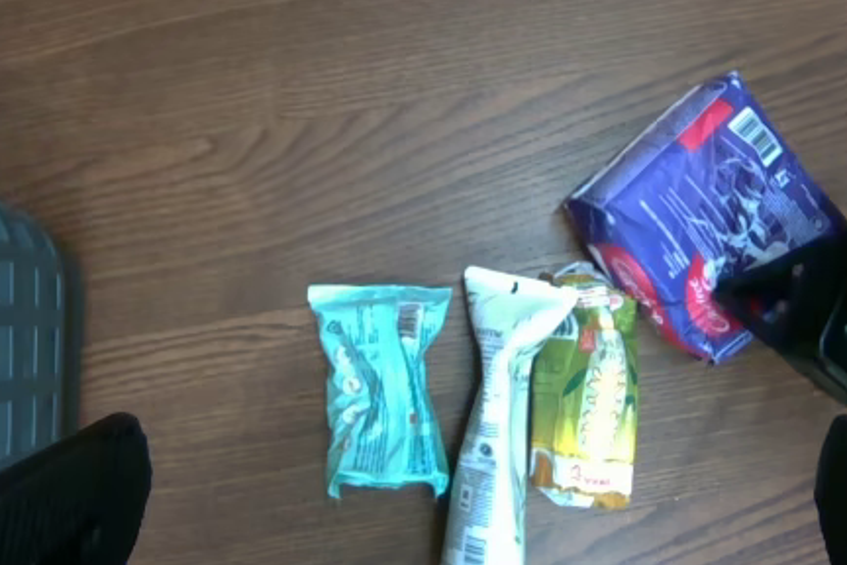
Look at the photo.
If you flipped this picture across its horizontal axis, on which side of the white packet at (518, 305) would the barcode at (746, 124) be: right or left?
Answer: right
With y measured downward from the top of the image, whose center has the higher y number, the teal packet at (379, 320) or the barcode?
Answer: the teal packet
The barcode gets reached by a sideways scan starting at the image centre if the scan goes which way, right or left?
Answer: right
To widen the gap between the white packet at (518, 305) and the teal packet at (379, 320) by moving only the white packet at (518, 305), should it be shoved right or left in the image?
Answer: right
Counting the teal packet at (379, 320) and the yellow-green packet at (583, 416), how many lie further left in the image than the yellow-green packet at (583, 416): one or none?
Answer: one
